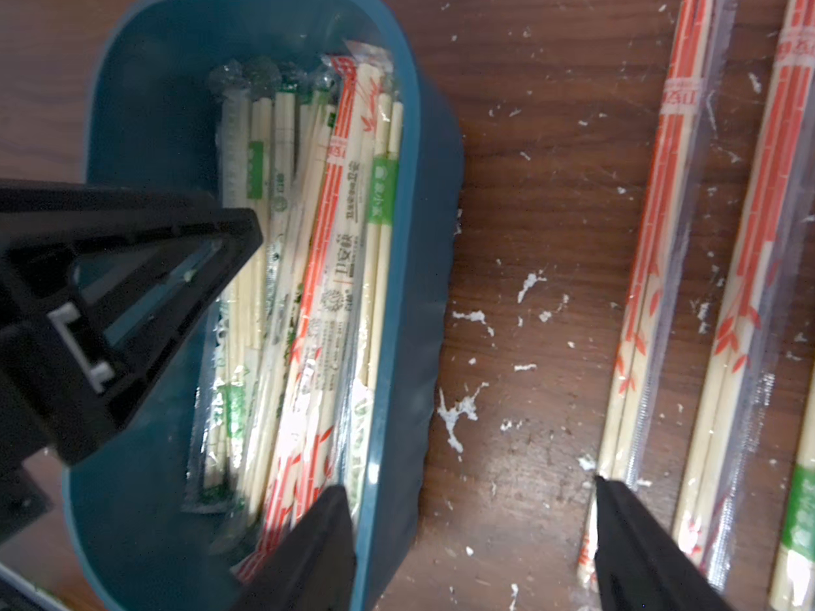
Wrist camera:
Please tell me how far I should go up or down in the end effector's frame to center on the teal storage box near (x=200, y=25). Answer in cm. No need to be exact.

9 cm up.

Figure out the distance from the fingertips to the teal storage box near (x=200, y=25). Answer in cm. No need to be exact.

20 cm.

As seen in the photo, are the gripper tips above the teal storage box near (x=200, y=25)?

No.

